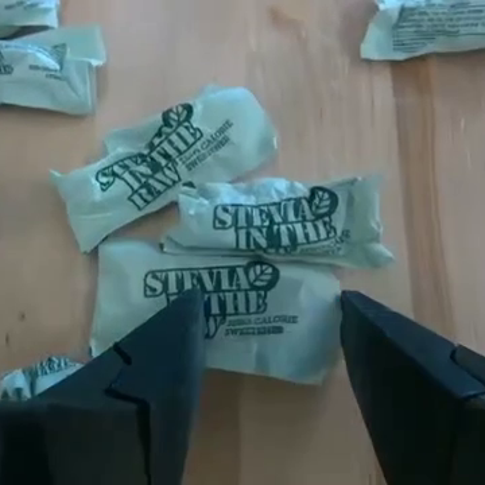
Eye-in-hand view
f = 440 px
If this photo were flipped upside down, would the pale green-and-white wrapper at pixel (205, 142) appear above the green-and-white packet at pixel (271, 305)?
no
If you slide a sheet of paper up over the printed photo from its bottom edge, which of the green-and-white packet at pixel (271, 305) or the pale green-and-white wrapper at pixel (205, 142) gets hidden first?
the green-and-white packet
